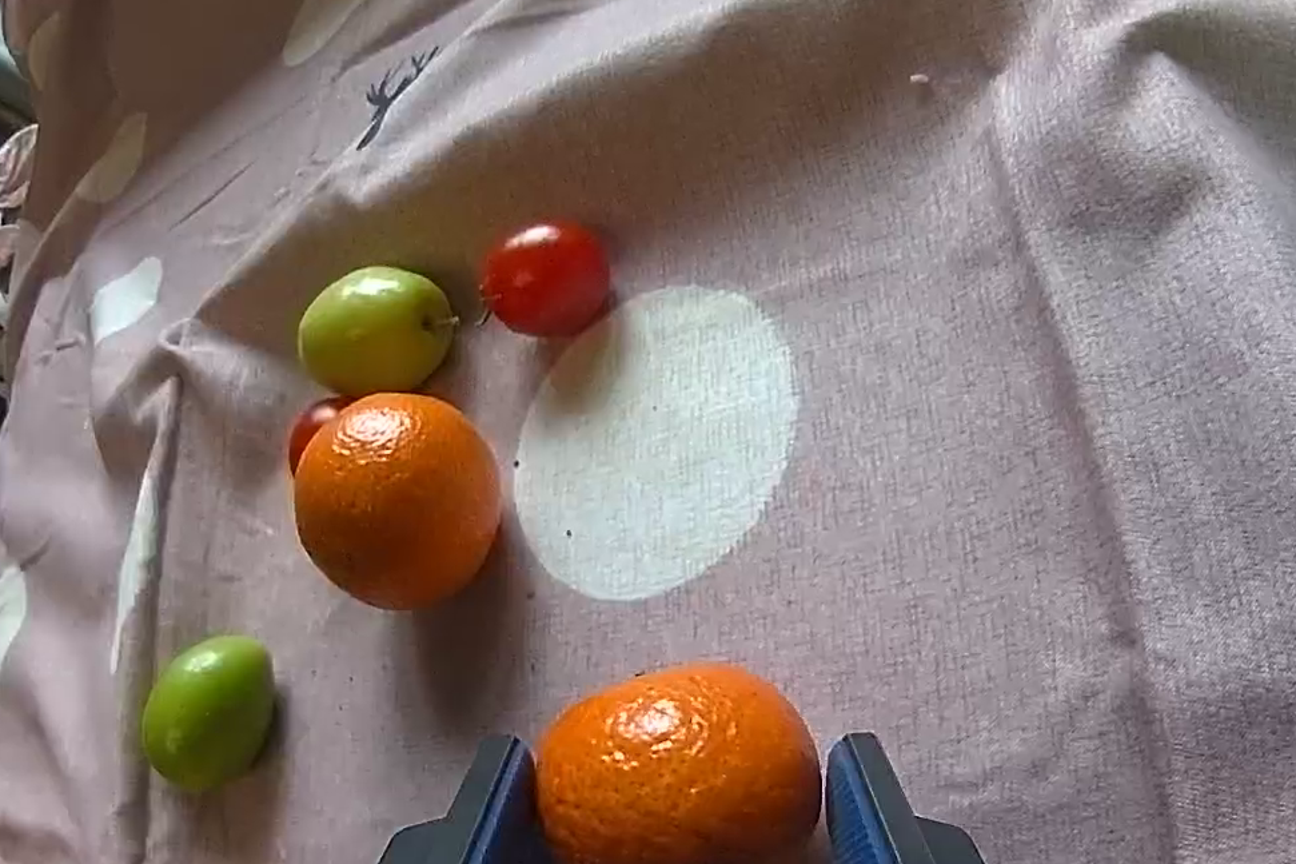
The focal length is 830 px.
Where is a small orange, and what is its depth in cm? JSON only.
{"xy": [678, 779], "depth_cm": 10.2}
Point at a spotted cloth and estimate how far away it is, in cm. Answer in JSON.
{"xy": [1093, 427], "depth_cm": 11.0}
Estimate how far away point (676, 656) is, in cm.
15.2
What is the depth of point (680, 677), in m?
0.11
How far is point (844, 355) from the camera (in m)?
0.15
